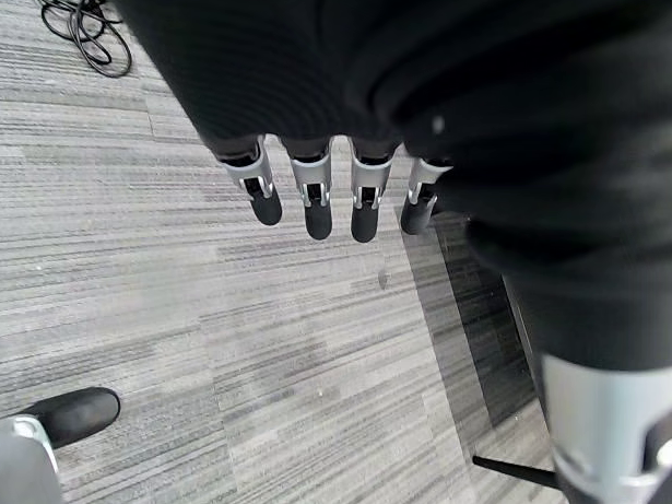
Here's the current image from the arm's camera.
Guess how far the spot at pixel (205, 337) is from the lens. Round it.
0.61 m
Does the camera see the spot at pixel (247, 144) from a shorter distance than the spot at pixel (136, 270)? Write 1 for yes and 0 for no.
1
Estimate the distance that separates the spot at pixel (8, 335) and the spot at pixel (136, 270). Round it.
0.18 m
